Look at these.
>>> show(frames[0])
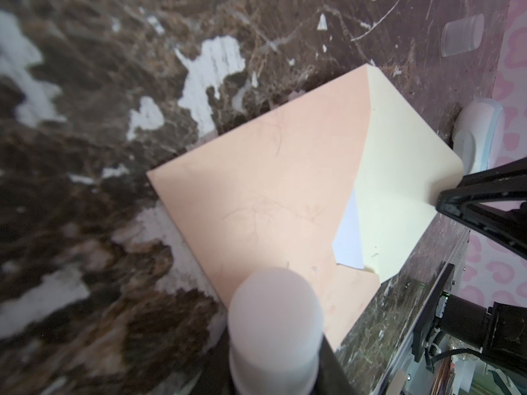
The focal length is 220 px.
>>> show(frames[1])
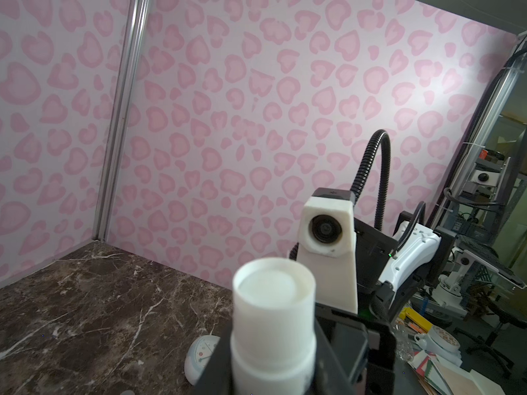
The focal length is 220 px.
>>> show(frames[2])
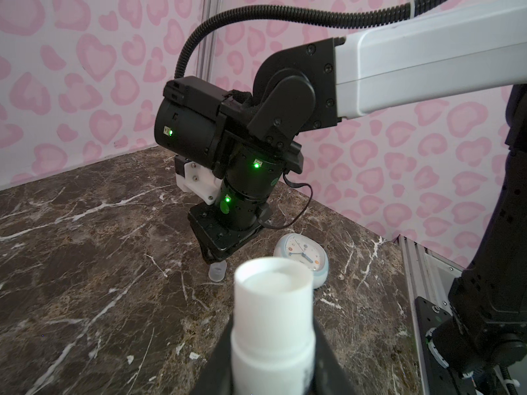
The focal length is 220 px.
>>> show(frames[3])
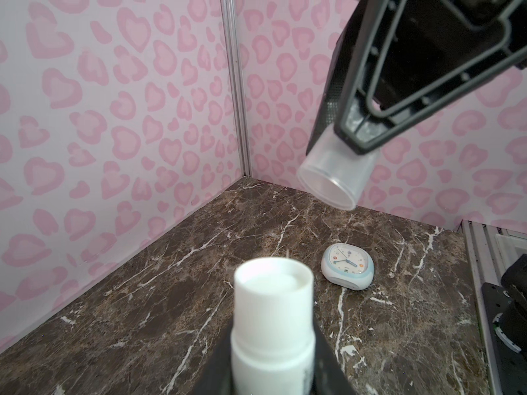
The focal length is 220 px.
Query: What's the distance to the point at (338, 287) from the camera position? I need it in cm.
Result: 45.0 cm.
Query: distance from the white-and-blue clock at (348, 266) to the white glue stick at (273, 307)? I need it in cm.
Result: 43.5 cm.
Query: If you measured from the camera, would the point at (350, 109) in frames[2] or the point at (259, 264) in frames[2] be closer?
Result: The point at (259, 264) in frames[2].
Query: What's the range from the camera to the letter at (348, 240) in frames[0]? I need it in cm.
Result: 13.3 cm.
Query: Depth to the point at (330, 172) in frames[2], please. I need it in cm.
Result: 66.1 cm.
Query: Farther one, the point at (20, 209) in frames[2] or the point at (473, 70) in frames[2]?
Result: The point at (20, 209) in frames[2].
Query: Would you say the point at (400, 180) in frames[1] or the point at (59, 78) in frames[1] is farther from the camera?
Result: The point at (400, 180) in frames[1].
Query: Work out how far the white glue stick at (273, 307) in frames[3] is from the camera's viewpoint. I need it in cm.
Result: 5.6 cm.
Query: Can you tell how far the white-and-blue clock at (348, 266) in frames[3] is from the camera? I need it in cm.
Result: 44.3 cm.
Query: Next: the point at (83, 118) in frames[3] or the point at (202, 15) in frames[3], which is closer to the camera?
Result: The point at (83, 118) in frames[3].
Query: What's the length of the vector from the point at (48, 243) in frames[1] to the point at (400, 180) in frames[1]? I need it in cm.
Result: 102.2 cm.
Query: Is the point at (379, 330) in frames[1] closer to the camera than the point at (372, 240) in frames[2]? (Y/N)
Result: Y.
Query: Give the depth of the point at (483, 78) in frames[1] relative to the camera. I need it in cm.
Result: 60.4 cm.
